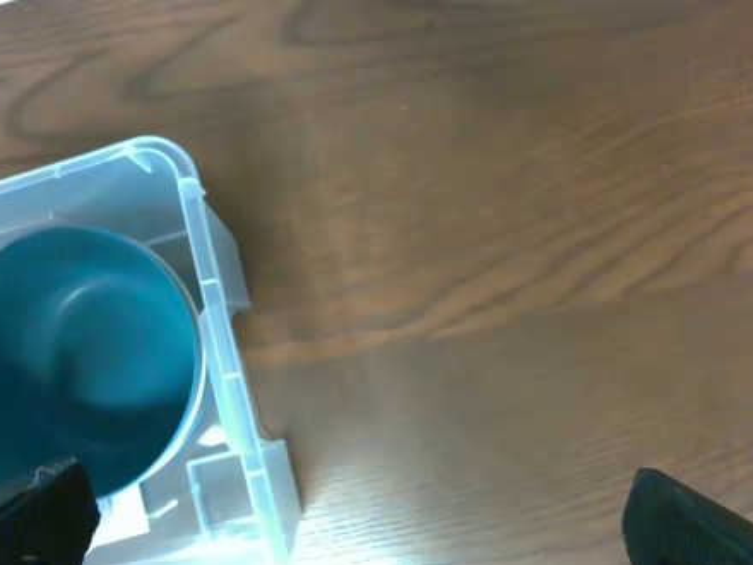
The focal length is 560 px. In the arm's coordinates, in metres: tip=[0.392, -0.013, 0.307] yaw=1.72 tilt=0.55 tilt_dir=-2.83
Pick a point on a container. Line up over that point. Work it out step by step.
Container: at (194, 541)
Spot straight below the gripper: (394, 402)
Error right in the image ≈ -0.149 m
Error up in the image ≈ -0.105 m
Image right, in the arm's axes = (cos(yaw), sin(yaw)) = (cos(1.72), sin(1.72)) = (-0.149, 0.989)
Image up, in the arm's axes = (-sin(yaw), cos(yaw)) = (-0.989, -0.149)
Move = error right × image right + error up × image up = -0.149 × (-0.149, 0.989) + (-0.105) × (-0.989, -0.149) = (0.126, -0.132) m
New position = tip + move = (0.392, -0.013) + (0.126, -0.132) = (0.518, -0.145) m
Length of the move = √(0.126² + (-0.132)²) = 0.182 m
Already lined up (within 0.02 m)? 0.182 ≥ 0.02, so no
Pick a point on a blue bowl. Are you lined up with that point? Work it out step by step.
Blue bowl: at (72, 356)
Spot straight below the gripper: (394, 402)
Error right in the image ≈ -0.229 m
Error up in the image ≈ 0.030 m
Image right, in the arm's axes = (cos(yaw), sin(yaw)) = (cos(1.72), sin(1.72)) = (-0.149, 0.989)
Image up, in the arm's axes = (-sin(yaw), cos(yaw)) = (-0.989, -0.149)
Move = error right × image right + error up × image up = -0.229 × (-0.149, 0.989) + 0.030 × (-0.989, -0.149) = (0.004, -0.231) m
New position = tip + move = (0.392, -0.013) + (0.004, -0.231) = (0.396, -0.244) m
Length of the move = √(0.004² + (-0.231)²) = 0.231 m
Lined up (within 0.02 m)? 0.231 ≥ 0.02, so no
